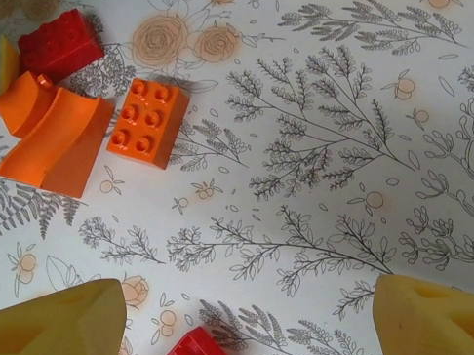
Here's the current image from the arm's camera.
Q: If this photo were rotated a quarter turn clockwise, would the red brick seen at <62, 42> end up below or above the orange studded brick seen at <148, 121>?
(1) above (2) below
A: (1)
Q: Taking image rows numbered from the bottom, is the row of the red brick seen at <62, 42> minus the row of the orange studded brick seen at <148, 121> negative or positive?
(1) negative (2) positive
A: (2)
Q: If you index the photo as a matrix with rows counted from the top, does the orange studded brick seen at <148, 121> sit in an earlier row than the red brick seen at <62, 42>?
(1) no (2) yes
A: (1)
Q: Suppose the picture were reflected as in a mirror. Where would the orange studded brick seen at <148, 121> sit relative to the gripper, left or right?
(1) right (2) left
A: (1)
